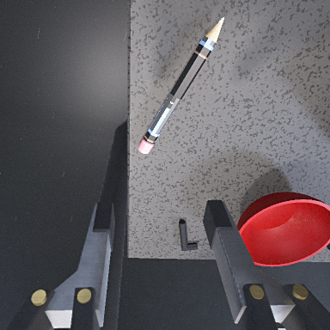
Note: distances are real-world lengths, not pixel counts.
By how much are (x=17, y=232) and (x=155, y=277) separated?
1.03 m

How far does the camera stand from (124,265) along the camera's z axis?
5.675ft

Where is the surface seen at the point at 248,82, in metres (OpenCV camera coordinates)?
(0.062, -0.062, 0.188)

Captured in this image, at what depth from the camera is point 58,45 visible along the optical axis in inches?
36.69

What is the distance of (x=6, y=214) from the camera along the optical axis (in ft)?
4.55

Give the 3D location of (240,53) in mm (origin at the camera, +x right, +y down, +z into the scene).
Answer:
(53, -79, 176)

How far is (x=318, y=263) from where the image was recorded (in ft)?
6.04

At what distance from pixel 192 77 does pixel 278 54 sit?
0.06 meters

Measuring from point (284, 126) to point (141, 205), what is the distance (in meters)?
0.15

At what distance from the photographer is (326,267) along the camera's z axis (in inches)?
73.84

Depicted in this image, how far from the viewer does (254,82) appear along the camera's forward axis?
18.8 cm

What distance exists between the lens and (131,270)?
176.2cm

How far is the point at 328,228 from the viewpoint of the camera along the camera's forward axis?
0.24 metres

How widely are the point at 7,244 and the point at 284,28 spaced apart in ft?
6.17

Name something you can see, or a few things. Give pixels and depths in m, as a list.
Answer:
- pencil [181,87]: 0.176 m
- bowl [286,228]: 0.270 m
- hex key [184,238]: 0.269 m
